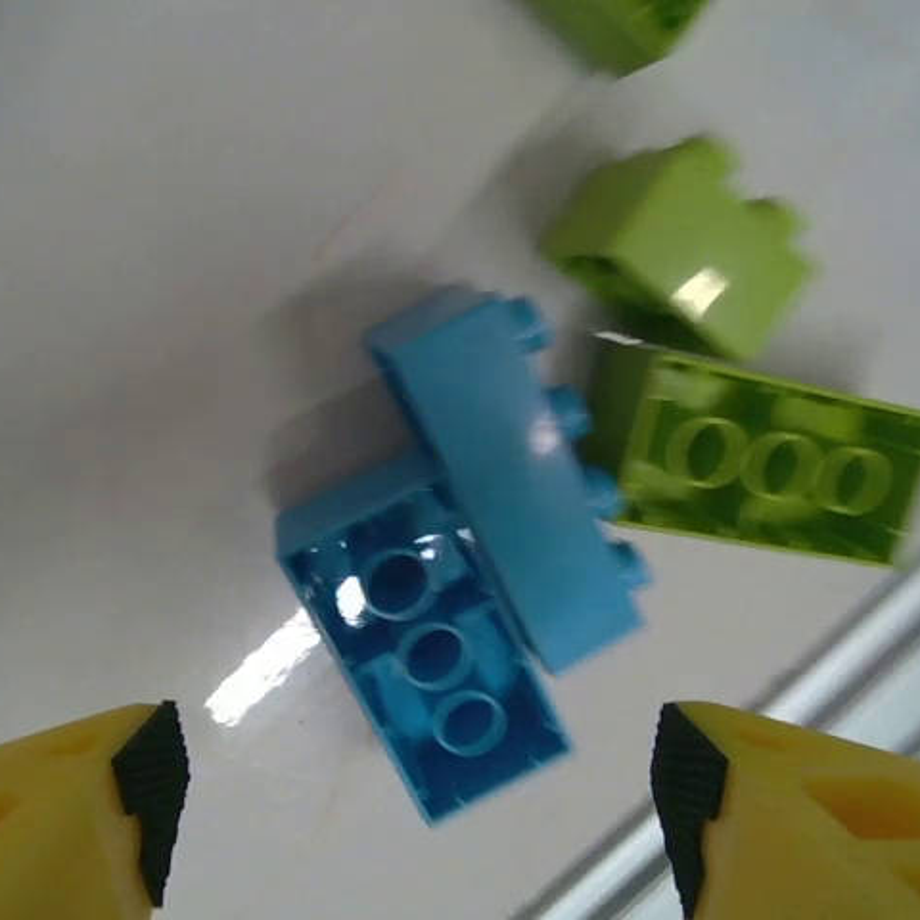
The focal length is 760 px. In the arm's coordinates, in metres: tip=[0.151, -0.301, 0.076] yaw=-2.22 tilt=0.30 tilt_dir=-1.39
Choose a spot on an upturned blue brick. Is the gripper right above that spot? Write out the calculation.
Upturned blue brick: at (434, 679)
Where the gripper would land: (368, 609)
Offset right in the image ≈ 0.011 m
Offset up in the image ≈ -0.014 m
Image right, in the arm's axes = (cos(yaw), sin(yaw)) = (cos(-2.22), sin(-2.22)) = (-0.605, -0.797)
Image up, in the arm's axes = (-sin(yaw), cos(yaw)) = (0.797, -0.605)
Move = offset right × image right + offset up × image up = 0.011 × (-0.605, -0.797) + (-0.014) × (0.797, -0.605) = (-0.018, 0.000) m
Goal = tip + move = (0.151, -0.301) + (-0.018, 0.000) = (0.133, -0.301) m
Length of the move = √((-0.018)² + 0.000²) = 0.018 m
Lined up (within 0.02 m)? 0.018 < 0.02, so yes
